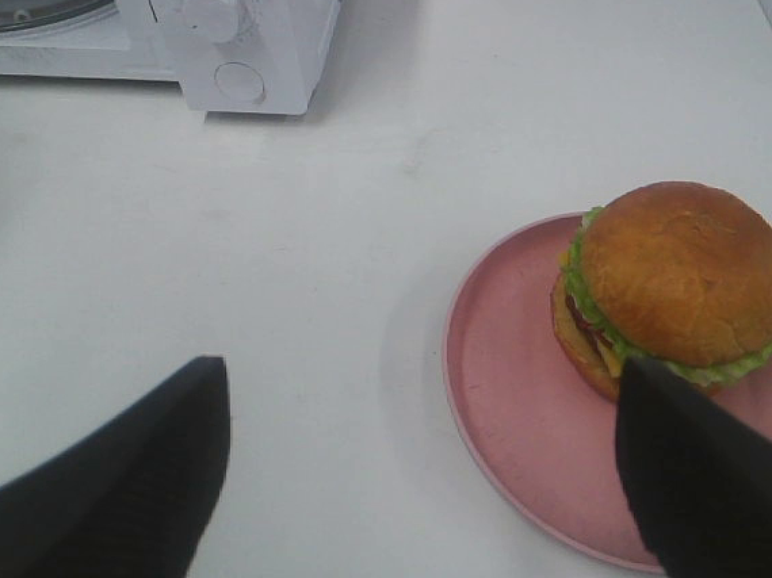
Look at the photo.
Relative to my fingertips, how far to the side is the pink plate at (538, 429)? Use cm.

Right 6.4 centimetres

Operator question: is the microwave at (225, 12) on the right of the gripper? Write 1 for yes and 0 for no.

0

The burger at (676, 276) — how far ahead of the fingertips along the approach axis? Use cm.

17.6 centimetres

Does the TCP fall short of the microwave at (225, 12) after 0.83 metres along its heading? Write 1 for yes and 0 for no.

0

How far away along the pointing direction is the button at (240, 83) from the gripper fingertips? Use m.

0.406 metres

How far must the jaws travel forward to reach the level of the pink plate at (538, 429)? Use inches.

7.7 inches

